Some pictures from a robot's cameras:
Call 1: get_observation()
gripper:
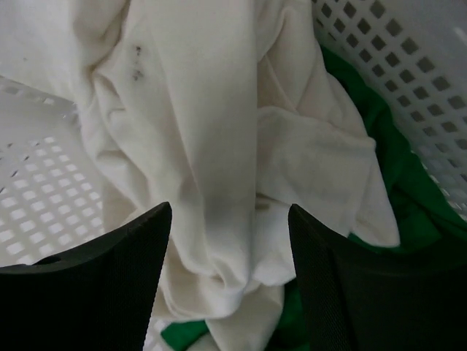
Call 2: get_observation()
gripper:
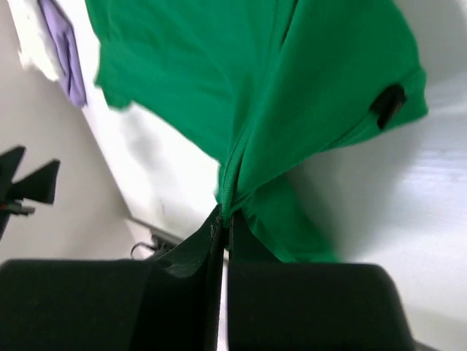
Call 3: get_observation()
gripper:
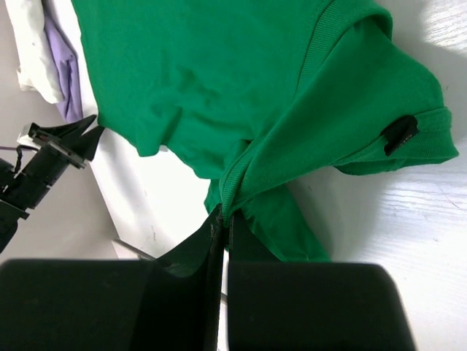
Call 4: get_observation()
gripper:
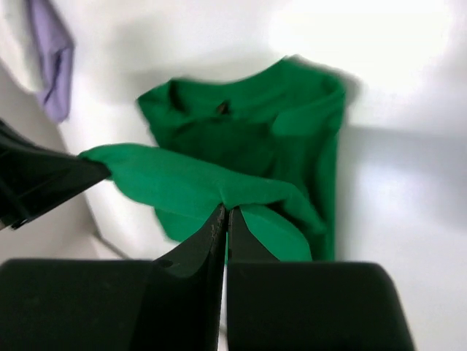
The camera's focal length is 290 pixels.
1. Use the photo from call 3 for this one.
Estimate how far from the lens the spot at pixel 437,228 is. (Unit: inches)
About 7.6 inches
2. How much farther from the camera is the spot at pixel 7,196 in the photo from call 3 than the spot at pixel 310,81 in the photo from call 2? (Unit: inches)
12.4 inches
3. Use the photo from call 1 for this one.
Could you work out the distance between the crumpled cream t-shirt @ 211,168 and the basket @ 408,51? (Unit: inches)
About 4.3 inches
